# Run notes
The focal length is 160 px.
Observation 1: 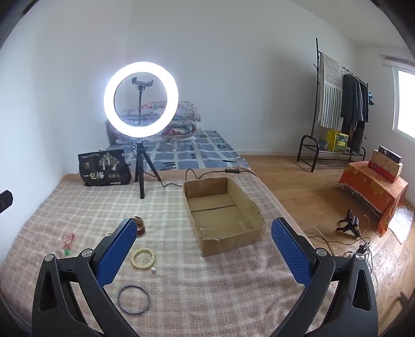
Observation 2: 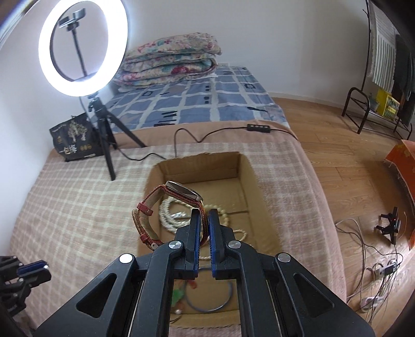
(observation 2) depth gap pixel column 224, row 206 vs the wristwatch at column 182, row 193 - 0.16 metres
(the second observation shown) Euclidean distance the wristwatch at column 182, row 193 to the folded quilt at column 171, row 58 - 0.99 metres
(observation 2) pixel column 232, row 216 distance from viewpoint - 0.26 metres
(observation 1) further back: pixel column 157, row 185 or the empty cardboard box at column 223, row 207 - pixel column 157, row 185
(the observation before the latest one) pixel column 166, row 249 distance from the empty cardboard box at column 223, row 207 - 0.22 metres
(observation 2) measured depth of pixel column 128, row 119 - 0.59 metres
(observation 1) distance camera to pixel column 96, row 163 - 0.56 metres
